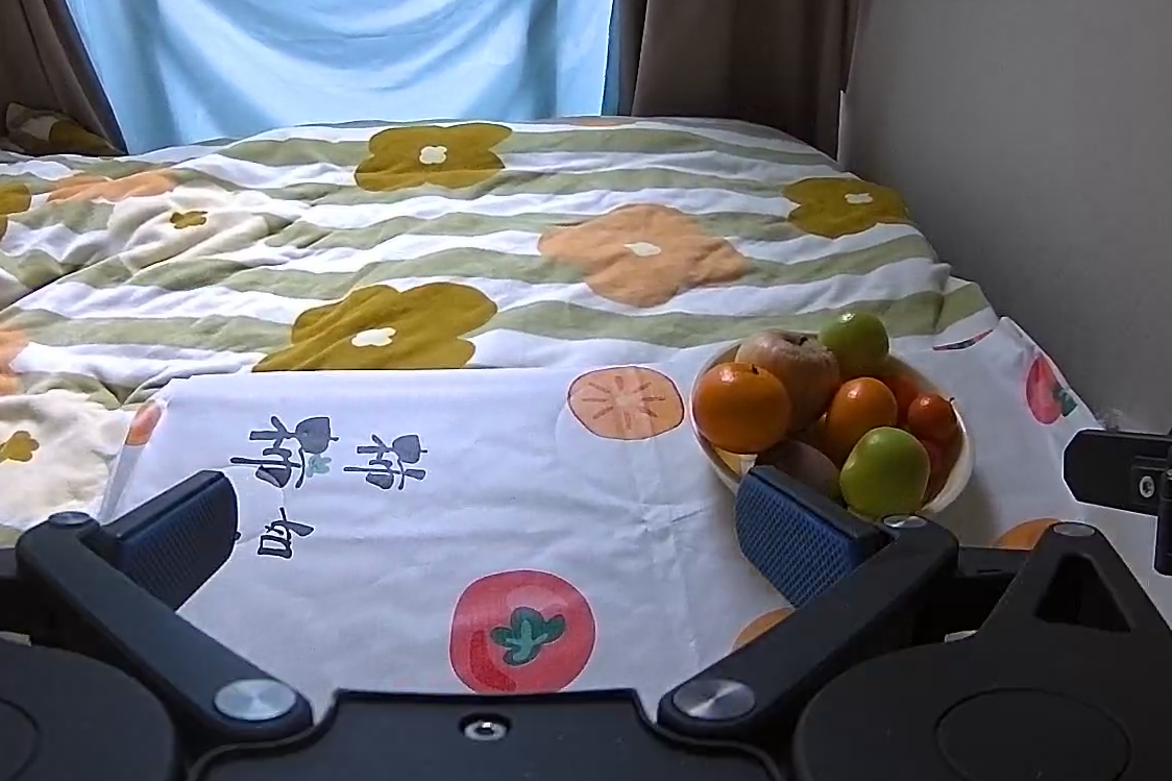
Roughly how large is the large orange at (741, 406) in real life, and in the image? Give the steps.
True span: about 5.2 cm
Edge pixels: (734, 453), (748, 365)
Span in pixels = sqrt((748 - 734)^2 + (453 - 365)^2) = 89 px
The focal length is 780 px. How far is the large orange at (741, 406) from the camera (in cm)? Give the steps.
Depth = focal length * true span / span in pixels = 780 * 5.2 / 89 = 45.6 cm
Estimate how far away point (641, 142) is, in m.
1.391
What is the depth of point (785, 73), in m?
1.603
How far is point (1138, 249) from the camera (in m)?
0.778
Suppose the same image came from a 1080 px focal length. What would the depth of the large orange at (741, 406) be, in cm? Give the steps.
Depth = focal length * true span / span in pixels = 1080 * 5.2 / 89 = 63.1 cm
